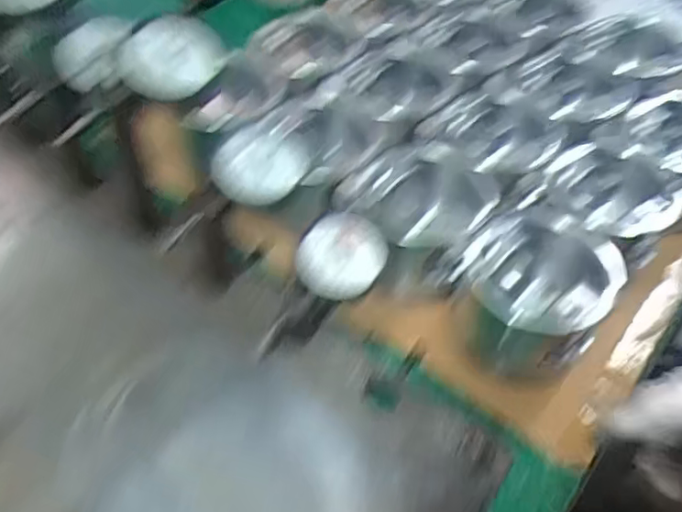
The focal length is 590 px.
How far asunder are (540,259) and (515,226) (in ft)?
0.124

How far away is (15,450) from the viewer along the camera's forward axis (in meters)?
0.304

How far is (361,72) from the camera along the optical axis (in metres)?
0.678

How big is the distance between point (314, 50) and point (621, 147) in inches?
15.09

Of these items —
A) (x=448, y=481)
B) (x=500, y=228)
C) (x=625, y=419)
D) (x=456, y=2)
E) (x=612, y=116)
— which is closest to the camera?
(x=448, y=481)

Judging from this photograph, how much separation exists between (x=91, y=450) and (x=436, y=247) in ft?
0.937

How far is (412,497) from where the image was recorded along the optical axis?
31.5cm

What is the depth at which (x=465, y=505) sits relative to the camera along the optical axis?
0.313m

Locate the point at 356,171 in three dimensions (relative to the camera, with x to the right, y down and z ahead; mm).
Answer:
(14, -77, 537)

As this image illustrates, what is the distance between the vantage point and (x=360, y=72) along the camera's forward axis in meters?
0.676

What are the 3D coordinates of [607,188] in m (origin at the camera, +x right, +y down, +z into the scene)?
(0.265, -0.067, 0.587)

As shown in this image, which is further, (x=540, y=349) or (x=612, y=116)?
(x=612, y=116)

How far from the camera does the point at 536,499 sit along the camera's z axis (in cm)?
43.7

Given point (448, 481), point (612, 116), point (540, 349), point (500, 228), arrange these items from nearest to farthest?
point (448, 481) → point (540, 349) → point (500, 228) → point (612, 116)

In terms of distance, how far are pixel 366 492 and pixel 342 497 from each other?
1.3 centimetres

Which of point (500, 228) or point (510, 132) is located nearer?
point (500, 228)

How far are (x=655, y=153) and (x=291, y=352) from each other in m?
0.491

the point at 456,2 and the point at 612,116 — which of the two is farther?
the point at 456,2

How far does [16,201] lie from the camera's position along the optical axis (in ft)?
1.337

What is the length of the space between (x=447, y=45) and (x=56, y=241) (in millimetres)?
544

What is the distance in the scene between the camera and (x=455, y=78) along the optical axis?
653 mm

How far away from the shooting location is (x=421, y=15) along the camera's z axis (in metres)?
0.789

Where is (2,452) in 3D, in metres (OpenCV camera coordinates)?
(-0.174, 0.101, 0.303)
